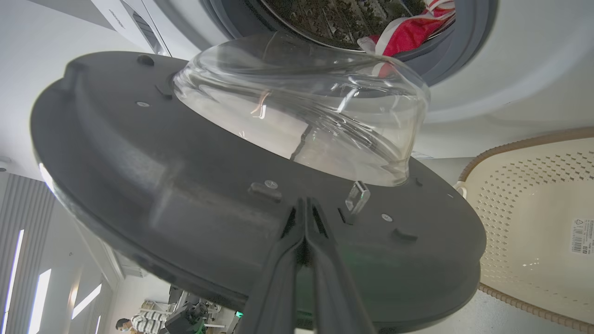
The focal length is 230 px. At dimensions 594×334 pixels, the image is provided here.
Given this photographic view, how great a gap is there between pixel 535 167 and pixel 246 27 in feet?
1.699

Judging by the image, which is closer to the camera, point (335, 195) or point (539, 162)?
point (335, 195)

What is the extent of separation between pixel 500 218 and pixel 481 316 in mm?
194

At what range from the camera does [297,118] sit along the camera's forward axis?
0.184 meters

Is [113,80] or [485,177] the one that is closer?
[113,80]

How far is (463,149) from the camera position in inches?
19.88

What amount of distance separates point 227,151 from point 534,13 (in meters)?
0.259

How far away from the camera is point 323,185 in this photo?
0.149 m

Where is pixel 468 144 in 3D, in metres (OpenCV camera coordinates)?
(0.360, -0.044, 0.468)

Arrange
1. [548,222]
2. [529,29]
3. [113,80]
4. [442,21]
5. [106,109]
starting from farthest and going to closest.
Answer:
[548,222] > [442,21] > [529,29] > [113,80] > [106,109]

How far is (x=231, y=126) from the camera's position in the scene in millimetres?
171

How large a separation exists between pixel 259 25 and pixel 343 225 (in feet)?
1.187

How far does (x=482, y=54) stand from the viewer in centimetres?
23.4

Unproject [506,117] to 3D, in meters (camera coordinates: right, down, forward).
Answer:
(0.297, -0.069, 0.311)

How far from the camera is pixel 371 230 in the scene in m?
0.134

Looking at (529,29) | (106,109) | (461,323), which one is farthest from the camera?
(461,323)

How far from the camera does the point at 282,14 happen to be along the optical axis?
0.391m

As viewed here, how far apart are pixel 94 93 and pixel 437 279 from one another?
9.00 inches

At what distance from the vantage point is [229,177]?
0.389ft

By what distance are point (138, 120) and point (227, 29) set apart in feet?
0.869

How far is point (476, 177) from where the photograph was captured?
0.397 metres

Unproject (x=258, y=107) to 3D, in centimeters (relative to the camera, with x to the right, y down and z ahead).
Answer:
(-3.0, -4.7, 18.0)

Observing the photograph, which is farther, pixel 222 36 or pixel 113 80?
pixel 222 36
